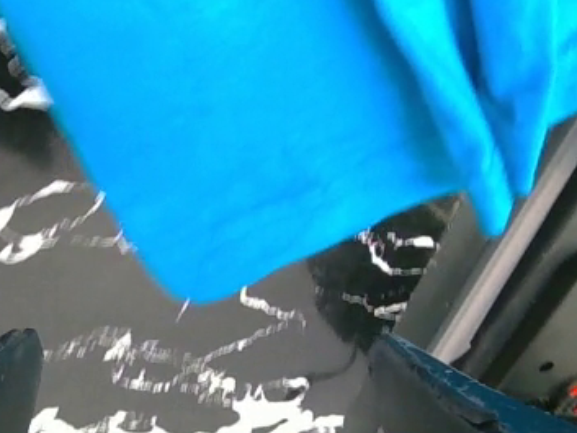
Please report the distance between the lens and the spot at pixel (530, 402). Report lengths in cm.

28.0 centimetres

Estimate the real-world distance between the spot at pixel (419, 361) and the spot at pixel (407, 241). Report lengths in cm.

9.7 centimetres

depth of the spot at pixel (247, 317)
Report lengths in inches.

8.6 inches

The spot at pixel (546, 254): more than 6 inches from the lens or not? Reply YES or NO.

YES

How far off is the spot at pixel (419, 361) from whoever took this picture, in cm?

12.5 centimetres

